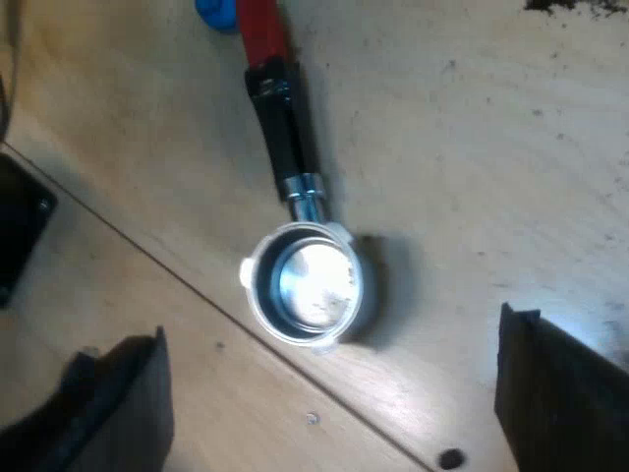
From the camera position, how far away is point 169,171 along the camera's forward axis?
0.390m

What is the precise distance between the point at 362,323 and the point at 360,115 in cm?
11.6

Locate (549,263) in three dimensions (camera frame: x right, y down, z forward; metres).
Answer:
(0.103, 0.007, 0.274)

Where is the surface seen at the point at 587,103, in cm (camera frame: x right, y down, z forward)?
(12.2, -6.6, 28.0)

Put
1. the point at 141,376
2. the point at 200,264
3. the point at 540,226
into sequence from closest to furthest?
the point at 141,376
the point at 540,226
the point at 200,264

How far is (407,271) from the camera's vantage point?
0.999ft

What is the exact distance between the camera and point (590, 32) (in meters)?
0.285

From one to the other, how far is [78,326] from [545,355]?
36.6 centimetres

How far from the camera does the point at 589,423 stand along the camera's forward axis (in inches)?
3.26

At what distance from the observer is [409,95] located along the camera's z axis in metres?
0.321

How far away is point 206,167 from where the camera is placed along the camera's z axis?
0.377 m

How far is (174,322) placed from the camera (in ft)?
1.200

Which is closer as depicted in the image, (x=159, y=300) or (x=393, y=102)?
(x=393, y=102)

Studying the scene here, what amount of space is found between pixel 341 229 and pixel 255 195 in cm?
7.4

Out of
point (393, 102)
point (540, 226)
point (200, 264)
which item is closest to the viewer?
point (540, 226)

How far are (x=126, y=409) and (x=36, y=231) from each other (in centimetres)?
38.8

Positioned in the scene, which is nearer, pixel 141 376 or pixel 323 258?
pixel 141 376

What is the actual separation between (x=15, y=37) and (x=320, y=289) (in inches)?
14.36

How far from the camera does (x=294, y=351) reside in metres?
0.325

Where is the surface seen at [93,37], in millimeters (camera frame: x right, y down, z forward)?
(-169, -154, 445)

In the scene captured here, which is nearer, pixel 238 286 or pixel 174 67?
pixel 238 286

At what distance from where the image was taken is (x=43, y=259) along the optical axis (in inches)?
16.88

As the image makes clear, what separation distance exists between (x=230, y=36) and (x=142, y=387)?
1.091 feet
